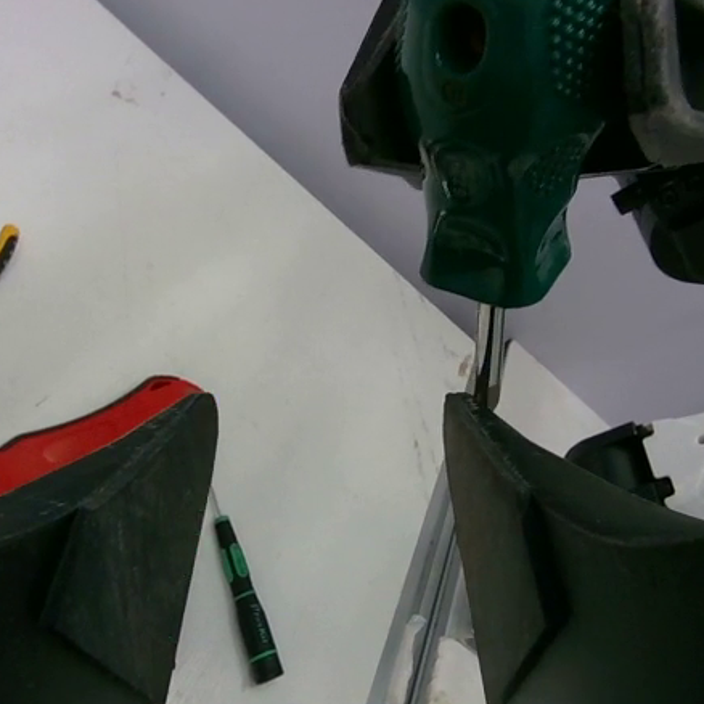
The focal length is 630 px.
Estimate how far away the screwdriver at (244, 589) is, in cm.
36.1
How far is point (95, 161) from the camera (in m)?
0.513
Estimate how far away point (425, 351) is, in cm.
65.2
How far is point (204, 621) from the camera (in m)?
0.355
